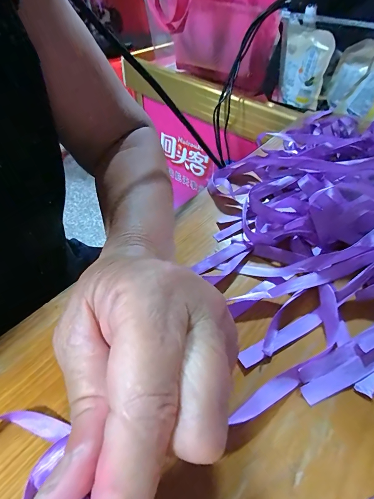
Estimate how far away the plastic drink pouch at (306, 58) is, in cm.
49.5
